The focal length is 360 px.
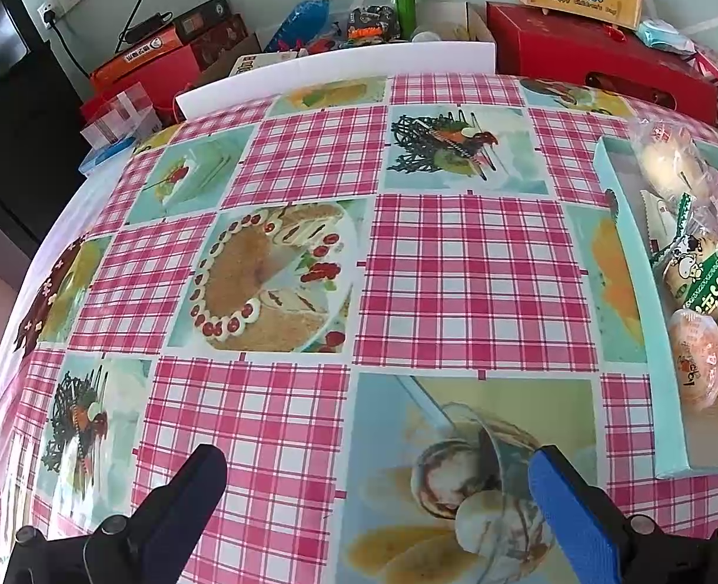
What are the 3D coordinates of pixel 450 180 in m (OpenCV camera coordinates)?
(0.061, -0.078, 0.235)

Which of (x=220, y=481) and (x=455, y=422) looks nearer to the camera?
(x=220, y=481)

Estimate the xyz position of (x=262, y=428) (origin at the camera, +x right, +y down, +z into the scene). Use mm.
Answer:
(-48, 65, 162)

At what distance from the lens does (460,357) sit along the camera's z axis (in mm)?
163

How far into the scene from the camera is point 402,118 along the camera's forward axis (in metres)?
0.284

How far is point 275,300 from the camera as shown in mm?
203

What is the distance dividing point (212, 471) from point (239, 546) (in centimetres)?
7.7

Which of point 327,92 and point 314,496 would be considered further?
point 327,92

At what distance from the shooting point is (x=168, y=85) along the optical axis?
0.479m

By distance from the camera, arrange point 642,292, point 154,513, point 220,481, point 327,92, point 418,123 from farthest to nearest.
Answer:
point 327,92
point 418,123
point 642,292
point 220,481
point 154,513

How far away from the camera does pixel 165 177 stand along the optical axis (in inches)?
12.41

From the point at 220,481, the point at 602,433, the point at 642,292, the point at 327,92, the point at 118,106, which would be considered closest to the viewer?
the point at 220,481

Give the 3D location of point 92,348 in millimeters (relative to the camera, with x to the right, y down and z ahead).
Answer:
(-204, 34, 219)

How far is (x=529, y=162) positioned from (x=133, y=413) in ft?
1.042

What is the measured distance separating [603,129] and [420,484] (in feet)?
1.036

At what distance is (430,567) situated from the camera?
0.113m

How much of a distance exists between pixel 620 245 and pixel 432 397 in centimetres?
15.6

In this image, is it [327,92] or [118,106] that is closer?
[327,92]

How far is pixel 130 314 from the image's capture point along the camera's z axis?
22.5 centimetres

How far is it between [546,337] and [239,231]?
20.5 centimetres

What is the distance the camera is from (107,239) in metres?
0.289

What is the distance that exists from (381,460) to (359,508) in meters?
0.024

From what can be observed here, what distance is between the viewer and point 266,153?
11.59 inches
